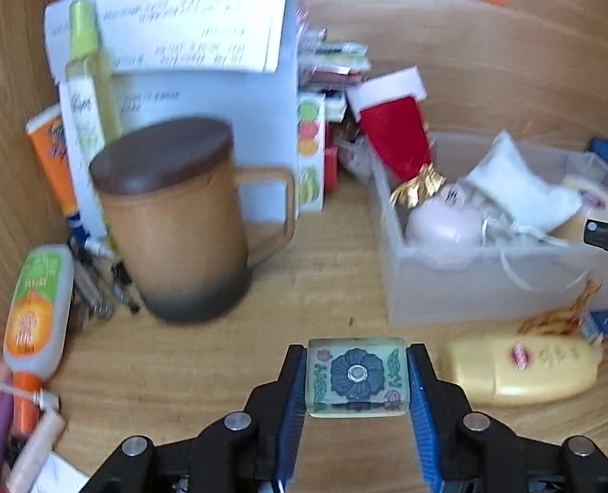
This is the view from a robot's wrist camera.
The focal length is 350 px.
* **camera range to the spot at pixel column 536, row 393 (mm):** 153
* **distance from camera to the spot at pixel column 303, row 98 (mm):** 263
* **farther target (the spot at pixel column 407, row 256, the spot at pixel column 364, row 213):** spot at pixel column 364, row 213
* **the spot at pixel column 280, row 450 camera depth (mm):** 72
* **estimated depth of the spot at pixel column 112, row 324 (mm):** 230
